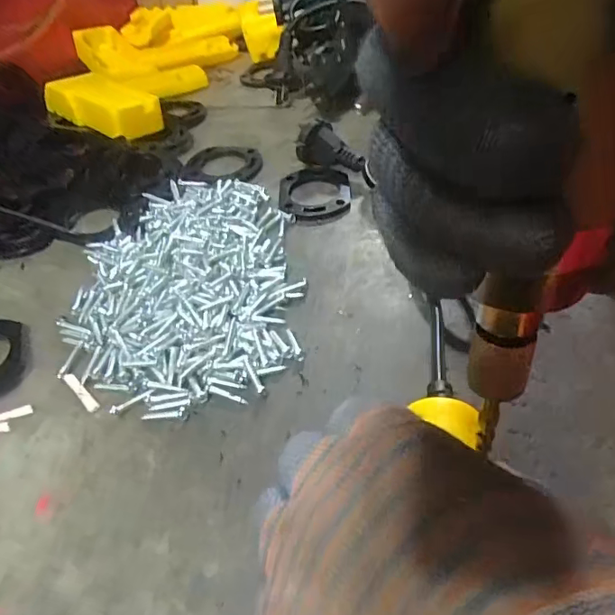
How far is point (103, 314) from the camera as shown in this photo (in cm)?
29.8

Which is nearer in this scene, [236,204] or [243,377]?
[243,377]

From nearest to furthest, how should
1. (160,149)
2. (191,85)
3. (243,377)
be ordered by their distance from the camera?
(243,377)
(160,149)
(191,85)

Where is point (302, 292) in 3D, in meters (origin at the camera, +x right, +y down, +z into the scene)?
(-0.003, -0.008, 0.301)

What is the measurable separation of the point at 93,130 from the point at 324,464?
38.1 cm

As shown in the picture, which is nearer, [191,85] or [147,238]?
[147,238]

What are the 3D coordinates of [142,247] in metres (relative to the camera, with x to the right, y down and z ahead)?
(-0.101, -0.037, 0.325)

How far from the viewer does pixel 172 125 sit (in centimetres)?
44.6

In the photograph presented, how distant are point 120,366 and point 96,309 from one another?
48 millimetres

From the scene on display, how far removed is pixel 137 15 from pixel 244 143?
1.019 feet

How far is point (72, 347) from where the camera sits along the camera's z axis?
0.938ft

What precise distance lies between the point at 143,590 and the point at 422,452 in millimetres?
136

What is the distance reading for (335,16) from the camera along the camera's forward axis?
1.555 ft

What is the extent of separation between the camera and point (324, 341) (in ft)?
0.904

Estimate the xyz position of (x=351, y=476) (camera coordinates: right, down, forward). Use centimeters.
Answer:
(1.1, 4.2, 13.2)

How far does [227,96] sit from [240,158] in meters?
0.128

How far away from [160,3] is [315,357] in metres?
0.572

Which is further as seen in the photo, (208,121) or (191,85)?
(191,85)

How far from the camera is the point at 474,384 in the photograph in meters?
0.166

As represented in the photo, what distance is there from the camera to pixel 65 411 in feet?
0.852

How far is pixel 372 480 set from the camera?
4.97 inches

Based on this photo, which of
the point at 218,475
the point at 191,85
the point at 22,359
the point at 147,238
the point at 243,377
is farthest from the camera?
the point at 191,85

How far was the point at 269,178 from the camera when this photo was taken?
38.8 centimetres
